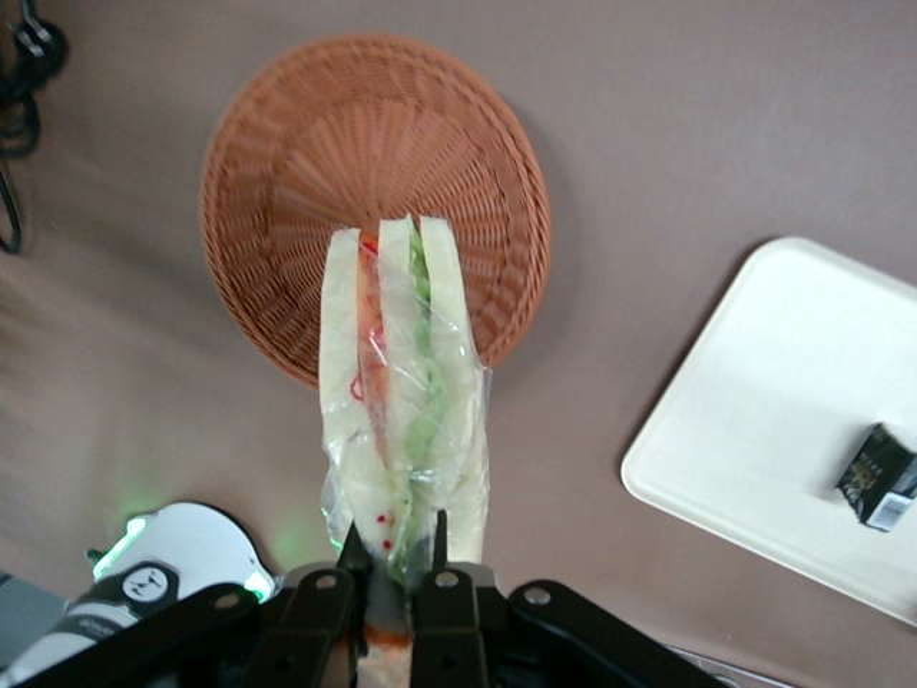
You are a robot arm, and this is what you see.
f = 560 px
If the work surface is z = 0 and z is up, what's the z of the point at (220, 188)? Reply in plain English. Its height is 0.052 m.
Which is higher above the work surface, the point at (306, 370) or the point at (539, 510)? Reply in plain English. The point at (306, 370) is higher.
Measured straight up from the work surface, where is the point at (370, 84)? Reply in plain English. Its height is 0.023 m.
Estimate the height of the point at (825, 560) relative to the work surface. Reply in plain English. It's 0.000 m up.
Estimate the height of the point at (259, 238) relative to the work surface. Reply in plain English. It's 0.020 m up.
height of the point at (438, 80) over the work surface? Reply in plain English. It's 0.047 m up.
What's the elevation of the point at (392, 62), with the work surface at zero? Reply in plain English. It's 0.046 m up.
